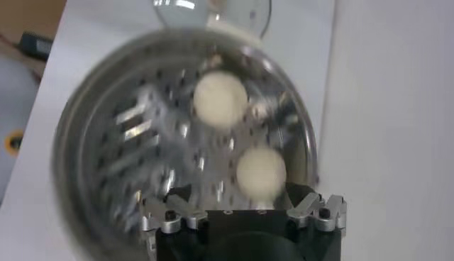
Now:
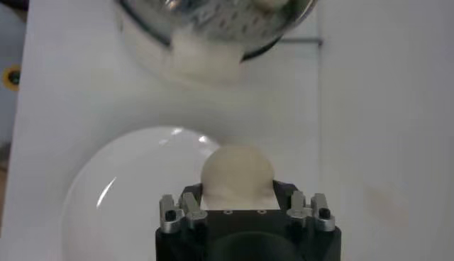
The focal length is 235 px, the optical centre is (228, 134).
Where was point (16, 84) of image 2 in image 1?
[17, 149]
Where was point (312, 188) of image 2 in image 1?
out of view
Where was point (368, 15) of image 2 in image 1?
[364, 175]
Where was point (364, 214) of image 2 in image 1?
out of view
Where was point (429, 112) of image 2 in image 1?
out of view
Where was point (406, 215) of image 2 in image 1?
out of view
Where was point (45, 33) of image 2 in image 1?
[28, 180]
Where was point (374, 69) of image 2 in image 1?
[362, 243]
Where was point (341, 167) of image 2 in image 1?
out of view
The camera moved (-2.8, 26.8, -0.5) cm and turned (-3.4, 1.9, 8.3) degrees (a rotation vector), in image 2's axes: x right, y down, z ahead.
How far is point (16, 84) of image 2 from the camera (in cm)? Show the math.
Match in image 1: (17, 149)
Lens distortion: small
Corrected for the turn = (17, 149) rotated by (3.4, -1.9, -8.3) degrees = (7, 167)
Shift in y = 167 − 84 = 83 px
Pixels from centre = 167 − 134 = 33 px
Depth = (focal length × move down − pixels from centre × move ahead) / shift = (235 × 26.8 − 33 × (-0.5)) / 83 = (6298 − (-16.5)) / 83 = 6314.5 / 83 = 76.1 cm
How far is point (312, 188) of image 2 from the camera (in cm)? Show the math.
Match in image 1: out of view, so can't triangulate
Estimated depth ≈ 54.9 cm
